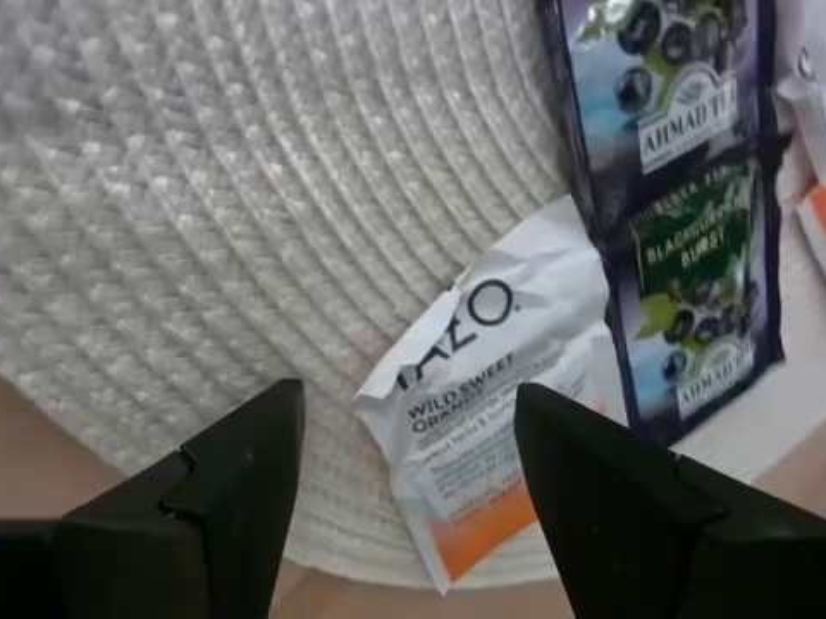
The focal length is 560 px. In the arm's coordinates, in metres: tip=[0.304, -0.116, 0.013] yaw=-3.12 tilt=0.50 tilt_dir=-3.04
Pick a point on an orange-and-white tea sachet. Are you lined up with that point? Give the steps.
Orange-and-white tea sachet: at (477, 429)
Spot straight below the gripper: (392, 391)
Error right in the image ≈ 0.023 m
Error up in the image ≈ -0.015 m
Image right, in the arm's axes = (cos(yaw), sin(yaw)) = (cos(-3.12), sin(-3.12)) = (-1.000, -0.022)
Image up, in the arm's axes = (-sin(yaw), cos(yaw)) = (0.022, -1.000)
Move = error right * image right + error up * image up = 0.023 * (-1.000, -0.022) + (-0.015) * (0.022, -1.000) = (-0.023, 0.014) m
Target = tip + move = (0.304, -0.116) + (-0.023, 0.014) = (0.281, -0.102) m
Length of the move = sqrt((-0.023)^2 + 0.014^2) = 0.027 m
Lined up (within 0.02 m)? 0.027 >= 0.02, so no
